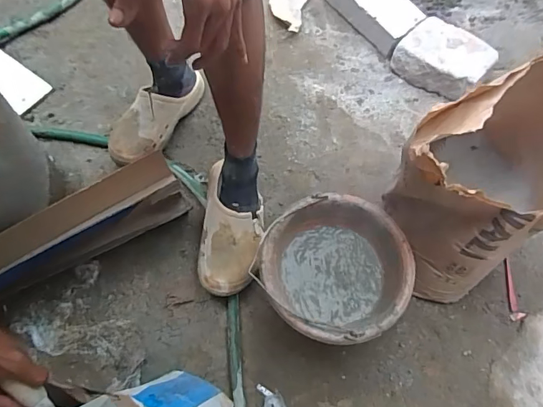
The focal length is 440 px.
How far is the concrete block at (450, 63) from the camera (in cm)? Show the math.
Opposite edges: (401, 38), (480, 81)
True size ≈ 21.2 cm
Apparent size = √((480 − 401)² + (81 − 38)²) = 90 px
Depth = focal length × true size ÷ apparent size = 440 × 21.2 ÷ 90 = 103.6 cm
